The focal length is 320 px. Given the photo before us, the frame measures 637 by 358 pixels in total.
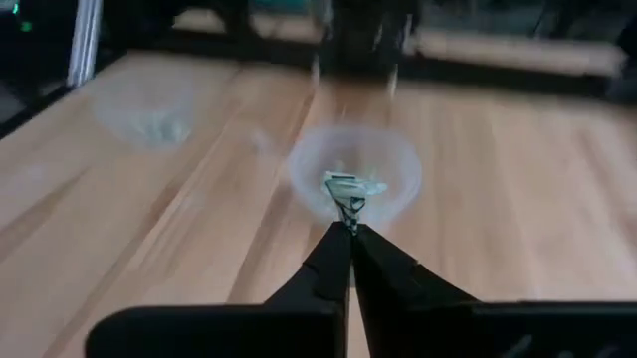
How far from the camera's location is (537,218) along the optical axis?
280 mm

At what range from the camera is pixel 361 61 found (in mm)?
447

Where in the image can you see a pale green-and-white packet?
[350, 187]

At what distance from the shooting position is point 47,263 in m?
0.246

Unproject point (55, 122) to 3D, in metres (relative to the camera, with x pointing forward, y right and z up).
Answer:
(0.370, -0.311, 0.067)

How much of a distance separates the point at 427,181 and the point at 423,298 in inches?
10.52

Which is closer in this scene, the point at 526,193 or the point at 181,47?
the point at 526,193

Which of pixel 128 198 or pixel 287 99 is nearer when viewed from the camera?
pixel 128 198

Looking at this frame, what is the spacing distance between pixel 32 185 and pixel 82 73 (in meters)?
0.211

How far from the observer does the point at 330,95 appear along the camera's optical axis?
1.379ft

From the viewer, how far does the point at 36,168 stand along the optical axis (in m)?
0.318

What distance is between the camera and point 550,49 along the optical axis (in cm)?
51.9

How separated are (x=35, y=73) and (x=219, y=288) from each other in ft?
1.508

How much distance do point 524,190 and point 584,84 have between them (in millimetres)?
248

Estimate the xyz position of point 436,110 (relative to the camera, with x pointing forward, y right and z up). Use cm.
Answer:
(39.7, 13.8, 8.6)

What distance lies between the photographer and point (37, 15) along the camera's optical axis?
1.865 feet

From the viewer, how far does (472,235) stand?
26.8 centimetres

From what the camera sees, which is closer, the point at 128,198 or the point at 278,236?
the point at 278,236
